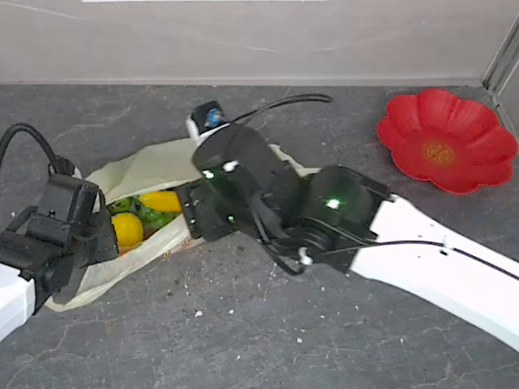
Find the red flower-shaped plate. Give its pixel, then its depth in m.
(441, 137), 1.145 m
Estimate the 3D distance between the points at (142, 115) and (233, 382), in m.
0.550
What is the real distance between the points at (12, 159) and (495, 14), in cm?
99.1
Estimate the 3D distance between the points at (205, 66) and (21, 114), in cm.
39.9
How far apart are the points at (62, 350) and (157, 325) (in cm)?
14.8
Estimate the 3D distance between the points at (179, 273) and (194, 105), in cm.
38.5
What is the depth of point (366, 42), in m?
1.193
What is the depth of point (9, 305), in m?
0.548
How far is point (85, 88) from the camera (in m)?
1.219
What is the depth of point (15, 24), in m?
1.153
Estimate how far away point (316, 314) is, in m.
0.910
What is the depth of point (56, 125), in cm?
117.0
